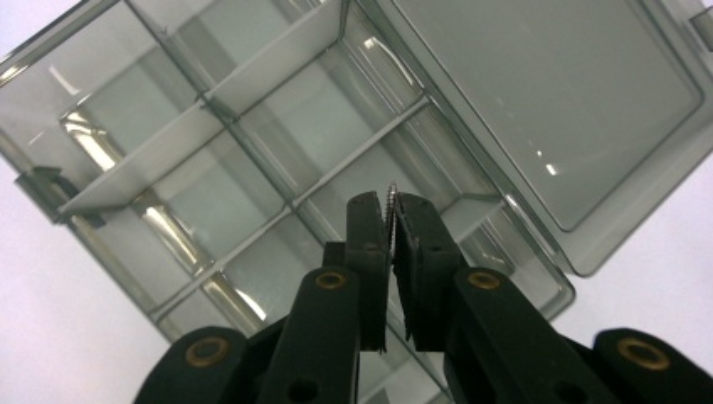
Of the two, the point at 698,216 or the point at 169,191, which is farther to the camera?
the point at 698,216

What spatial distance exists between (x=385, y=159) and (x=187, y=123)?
0.085 m

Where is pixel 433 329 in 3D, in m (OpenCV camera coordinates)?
(0.015, 0.026, 0.073)

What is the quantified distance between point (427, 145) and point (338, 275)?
0.114m

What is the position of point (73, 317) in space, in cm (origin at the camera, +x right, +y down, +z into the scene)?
(-12.8, 5.2, 16.4)

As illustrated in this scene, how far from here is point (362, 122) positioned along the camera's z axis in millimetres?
169

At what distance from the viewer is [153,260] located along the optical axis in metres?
0.166

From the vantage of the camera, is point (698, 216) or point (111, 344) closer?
point (111, 344)

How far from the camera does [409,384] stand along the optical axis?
179 mm

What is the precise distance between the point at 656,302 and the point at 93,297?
0.275 metres

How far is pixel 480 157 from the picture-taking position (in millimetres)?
172

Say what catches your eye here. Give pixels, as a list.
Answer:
- thin threaded screw (390,202)

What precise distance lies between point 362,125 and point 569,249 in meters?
0.109

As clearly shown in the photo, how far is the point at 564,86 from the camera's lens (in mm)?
173

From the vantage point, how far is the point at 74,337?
0.165 meters

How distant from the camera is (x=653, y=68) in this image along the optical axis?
0.174 meters

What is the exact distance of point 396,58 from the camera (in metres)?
0.167
